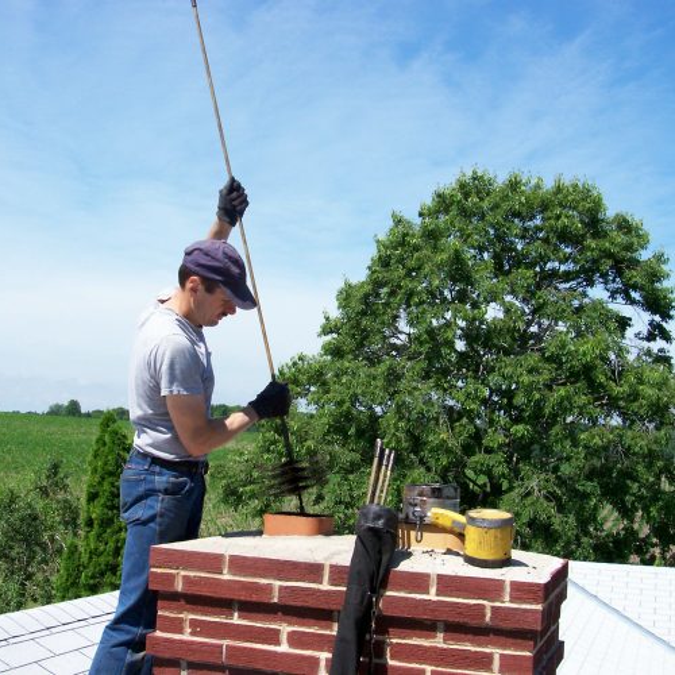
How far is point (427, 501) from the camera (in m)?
2.681
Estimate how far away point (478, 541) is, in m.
2.383
